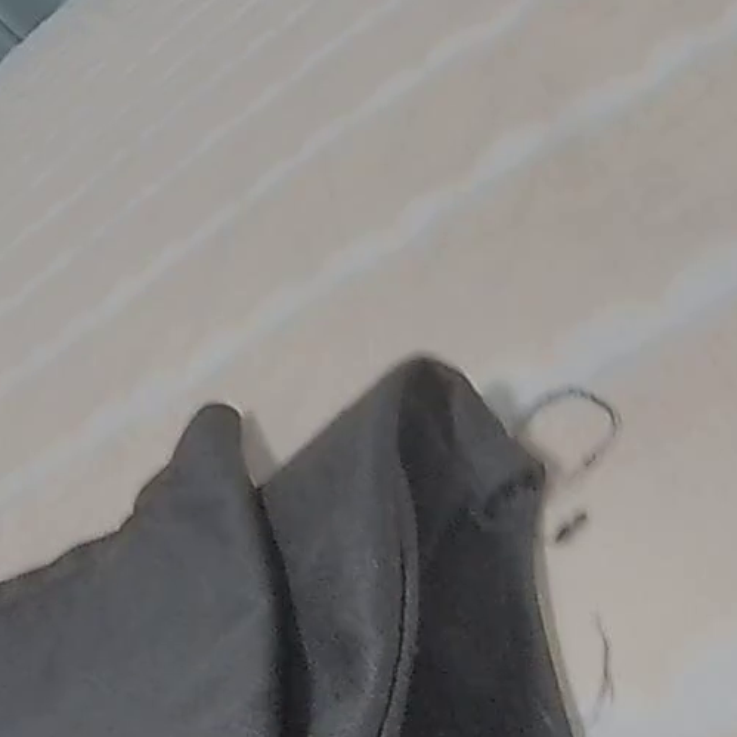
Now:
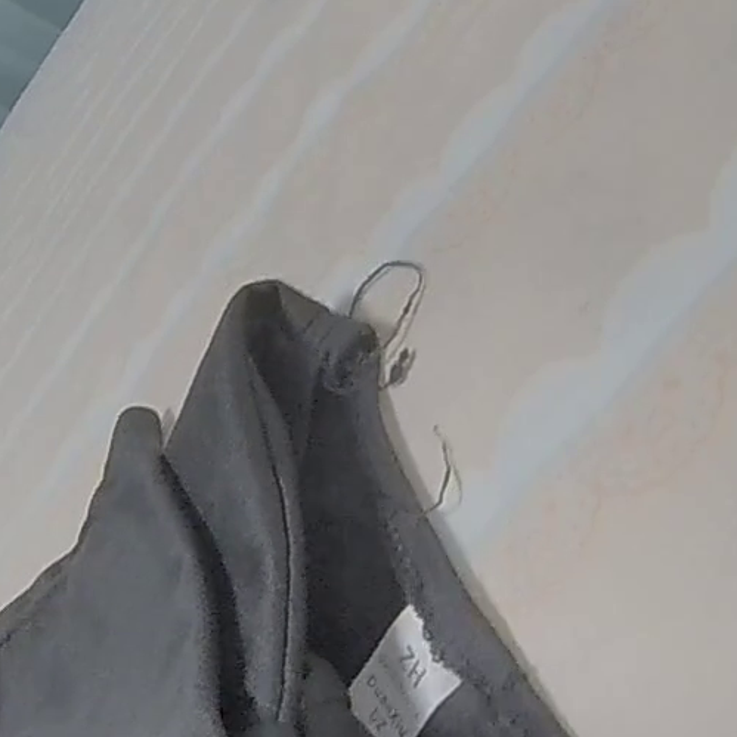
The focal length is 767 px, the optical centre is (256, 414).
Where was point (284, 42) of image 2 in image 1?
[464, 37]
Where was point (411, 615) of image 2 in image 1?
out of view
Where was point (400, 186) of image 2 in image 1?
[605, 295]
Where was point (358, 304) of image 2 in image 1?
[528, 425]
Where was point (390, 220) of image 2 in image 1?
[585, 332]
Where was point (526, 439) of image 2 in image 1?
[710, 689]
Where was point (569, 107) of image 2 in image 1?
out of view
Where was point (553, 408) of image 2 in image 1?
out of view
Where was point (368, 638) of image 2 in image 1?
out of view
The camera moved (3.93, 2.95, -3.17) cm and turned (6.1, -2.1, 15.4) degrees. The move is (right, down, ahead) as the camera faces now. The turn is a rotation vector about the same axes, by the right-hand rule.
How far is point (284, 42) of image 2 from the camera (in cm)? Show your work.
Same point in image 1: (464, 37)
Lens distortion: too large to triangulate
Estimated depth: about 30.5 cm
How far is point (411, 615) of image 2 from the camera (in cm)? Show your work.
Same point in image 1: out of view, so can't triangulate
Estimated depth: about 13.8 cm
